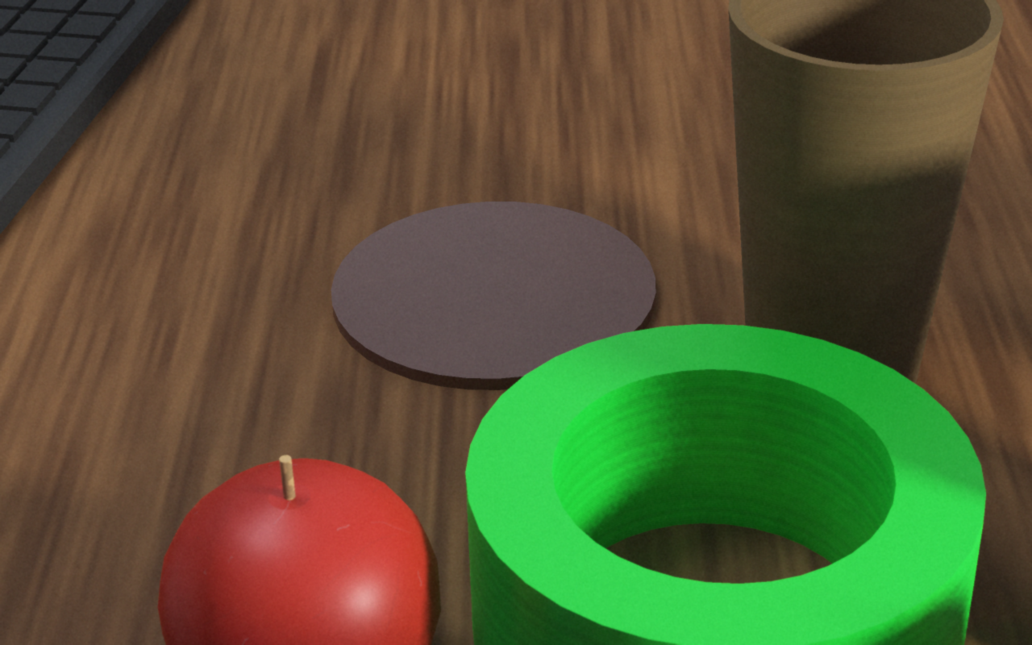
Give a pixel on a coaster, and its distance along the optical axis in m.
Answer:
(488,292), 0.561 m

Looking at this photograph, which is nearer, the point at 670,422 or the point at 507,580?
the point at 507,580

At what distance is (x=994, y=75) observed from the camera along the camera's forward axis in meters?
0.680

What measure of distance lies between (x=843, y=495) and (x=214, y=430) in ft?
0.568

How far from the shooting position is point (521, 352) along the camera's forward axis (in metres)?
0.534

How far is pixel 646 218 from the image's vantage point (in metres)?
0.602

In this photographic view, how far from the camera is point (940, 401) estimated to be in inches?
20.40

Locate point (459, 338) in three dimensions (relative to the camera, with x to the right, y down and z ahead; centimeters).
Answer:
(-1.6, 0.5, 54.1)

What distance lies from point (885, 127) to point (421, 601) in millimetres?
160

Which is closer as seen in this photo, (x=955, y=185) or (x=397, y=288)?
(x=955, y=185)

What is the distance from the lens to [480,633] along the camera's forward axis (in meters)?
0.425

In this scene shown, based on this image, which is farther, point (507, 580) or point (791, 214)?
point (791, 214)

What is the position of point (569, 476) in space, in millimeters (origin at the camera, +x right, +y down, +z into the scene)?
(13, 36, 442)

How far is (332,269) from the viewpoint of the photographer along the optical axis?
580 millimetres

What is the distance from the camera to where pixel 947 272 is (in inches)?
22.51

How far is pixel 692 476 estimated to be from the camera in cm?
46.8

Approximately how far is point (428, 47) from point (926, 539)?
36.5 cm

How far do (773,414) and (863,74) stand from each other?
0.274 ft
